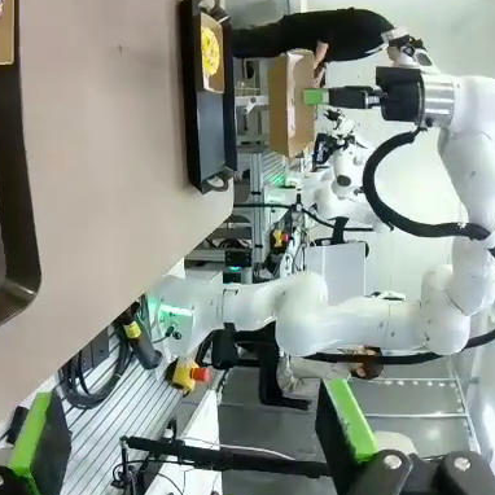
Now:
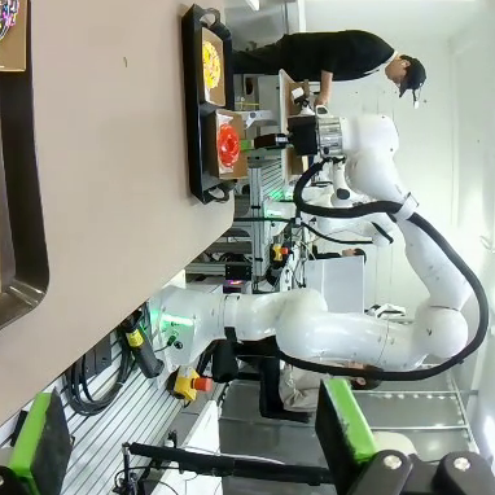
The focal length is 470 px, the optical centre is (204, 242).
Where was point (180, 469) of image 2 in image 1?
[179, 462]
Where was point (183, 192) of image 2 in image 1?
[180, 182]
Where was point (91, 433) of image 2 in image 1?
[89, 426]
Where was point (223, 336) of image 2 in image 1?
[222, 327]
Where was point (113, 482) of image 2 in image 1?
[111, 475]
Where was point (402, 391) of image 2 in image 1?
[402, 378]
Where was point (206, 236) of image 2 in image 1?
[205, 227]
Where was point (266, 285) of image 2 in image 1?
[266, 273]
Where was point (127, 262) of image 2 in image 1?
[123, 255]
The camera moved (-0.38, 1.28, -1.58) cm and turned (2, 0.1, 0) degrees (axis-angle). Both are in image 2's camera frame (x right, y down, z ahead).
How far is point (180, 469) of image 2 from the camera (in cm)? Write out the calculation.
Same point in image 1: (179, 462)
Lens distortion: too large to triangulate
Estimated depth ≈ 112.6 cm
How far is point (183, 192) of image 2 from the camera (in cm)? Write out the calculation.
Same point in image 1: (180, 182)
Lens distortion: small
Without the rotation = (180, 182) rotated by (-2, -0.1, 0) degrees = (179, 199)
Disparity in y = 199 − 192 = 7 px, too small to triangulate
Estimated depth ≈ 87.5 cm
